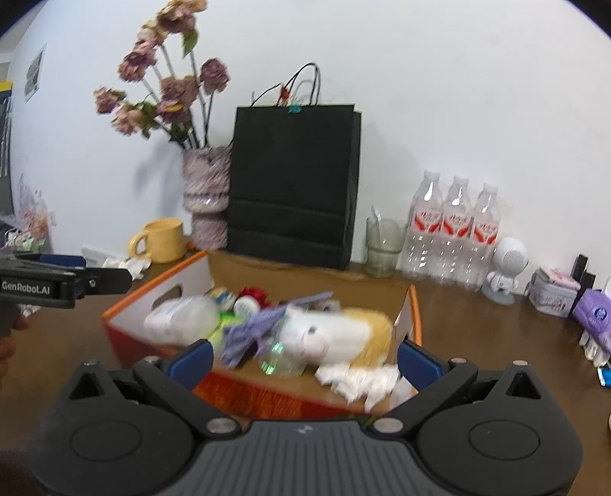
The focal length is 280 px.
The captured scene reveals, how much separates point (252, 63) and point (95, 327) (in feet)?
2.140

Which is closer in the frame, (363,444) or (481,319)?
(363,444)

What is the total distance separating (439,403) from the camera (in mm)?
63

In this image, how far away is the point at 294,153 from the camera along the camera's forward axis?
0.495m

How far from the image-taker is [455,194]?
0.494 meters

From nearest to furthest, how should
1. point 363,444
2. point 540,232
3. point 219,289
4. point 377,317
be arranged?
point 363,444
point 377,317
point 219,289
point 540,232

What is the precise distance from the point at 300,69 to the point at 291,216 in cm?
33.0

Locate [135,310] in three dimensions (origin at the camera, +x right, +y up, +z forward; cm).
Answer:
(-21.5, -4.5, 30.8)

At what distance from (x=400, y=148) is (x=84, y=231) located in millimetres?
1315

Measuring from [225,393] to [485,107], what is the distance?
2.156 feet

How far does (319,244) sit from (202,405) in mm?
486

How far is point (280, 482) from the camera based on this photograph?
0.130ft

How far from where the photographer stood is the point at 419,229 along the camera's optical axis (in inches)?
20.67

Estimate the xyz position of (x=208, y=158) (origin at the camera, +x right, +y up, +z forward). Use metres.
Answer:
(-0.211, 0.247, 0.547)

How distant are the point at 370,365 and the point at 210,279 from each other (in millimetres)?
310

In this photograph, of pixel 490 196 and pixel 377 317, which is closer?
pixel 377 317

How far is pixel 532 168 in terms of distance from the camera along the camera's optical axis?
432 millimetres

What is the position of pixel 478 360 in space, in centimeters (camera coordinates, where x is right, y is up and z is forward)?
(24.4, -12.2, 33.9)

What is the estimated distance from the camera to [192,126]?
1.650 ft

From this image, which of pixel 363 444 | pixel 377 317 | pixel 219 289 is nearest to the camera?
pixel 363 444

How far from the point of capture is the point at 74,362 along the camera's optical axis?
272mm

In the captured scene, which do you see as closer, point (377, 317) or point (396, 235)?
point (377, 317)

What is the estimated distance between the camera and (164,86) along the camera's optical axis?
1.305 feet
